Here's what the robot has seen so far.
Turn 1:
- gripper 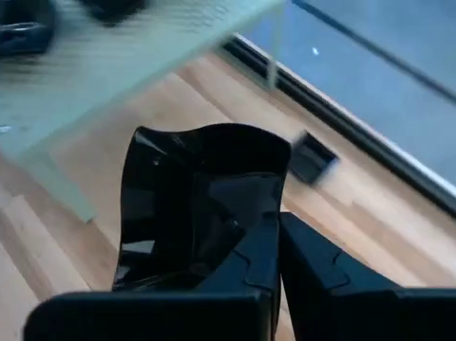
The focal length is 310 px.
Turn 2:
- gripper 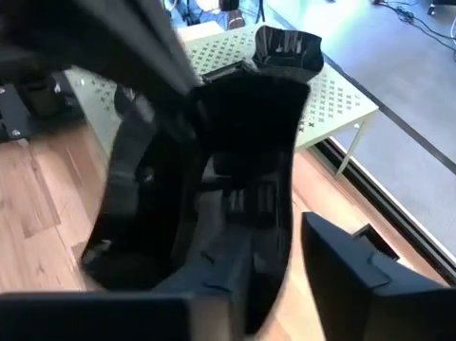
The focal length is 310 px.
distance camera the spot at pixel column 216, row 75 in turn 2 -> Roughly 361 mm.
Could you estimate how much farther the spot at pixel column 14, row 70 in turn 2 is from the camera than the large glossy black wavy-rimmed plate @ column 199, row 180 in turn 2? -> Roughly 304 mm farther from the camera.
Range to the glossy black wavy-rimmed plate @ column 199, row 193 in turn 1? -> That's 129 mm.
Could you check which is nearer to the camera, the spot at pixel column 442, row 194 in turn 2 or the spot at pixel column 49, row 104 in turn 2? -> The spot at pixel column 49, row 104 in turn 2, it seems.
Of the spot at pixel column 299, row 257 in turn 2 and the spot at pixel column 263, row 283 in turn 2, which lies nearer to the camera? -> I'd say the spot at pixel column 263, row 283 in turn 2.
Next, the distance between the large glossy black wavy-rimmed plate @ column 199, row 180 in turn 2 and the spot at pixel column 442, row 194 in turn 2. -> Straight line: 1830 mm.
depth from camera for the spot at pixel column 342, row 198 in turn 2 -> It's 476 mm away.
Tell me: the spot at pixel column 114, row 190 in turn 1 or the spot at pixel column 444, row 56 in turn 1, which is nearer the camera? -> I'd say the spot at pixel column 114, row 190 in turn 1.
